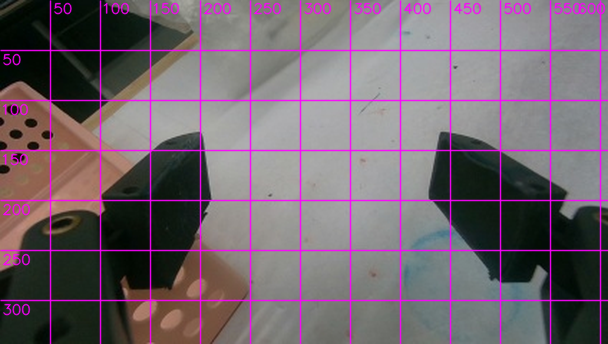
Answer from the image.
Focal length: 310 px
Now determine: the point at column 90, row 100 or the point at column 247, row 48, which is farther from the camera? point at column 90, row 100
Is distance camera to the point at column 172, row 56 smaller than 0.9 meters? yep
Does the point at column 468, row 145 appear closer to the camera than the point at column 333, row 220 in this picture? yep
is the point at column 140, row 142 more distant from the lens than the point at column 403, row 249 yep
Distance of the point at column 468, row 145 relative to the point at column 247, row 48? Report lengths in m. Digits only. 0.233
